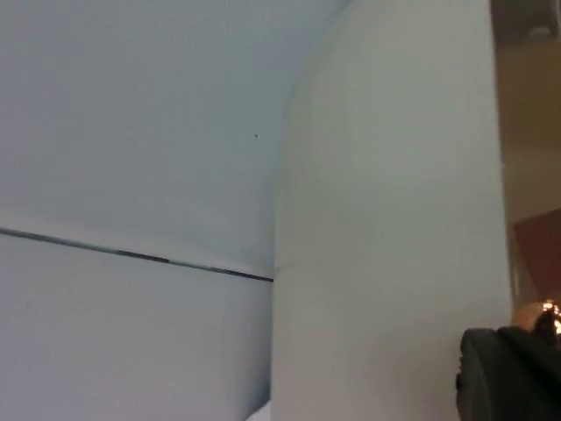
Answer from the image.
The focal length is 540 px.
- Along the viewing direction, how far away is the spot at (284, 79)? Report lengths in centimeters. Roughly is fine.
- Around 47 cm.
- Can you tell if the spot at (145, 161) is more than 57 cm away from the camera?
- Nope.
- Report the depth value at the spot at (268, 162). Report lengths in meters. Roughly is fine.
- Around 0.47 m.
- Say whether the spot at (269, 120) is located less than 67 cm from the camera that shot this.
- Yep.
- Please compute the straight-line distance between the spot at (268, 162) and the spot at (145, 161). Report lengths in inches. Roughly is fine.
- Around 5 in.
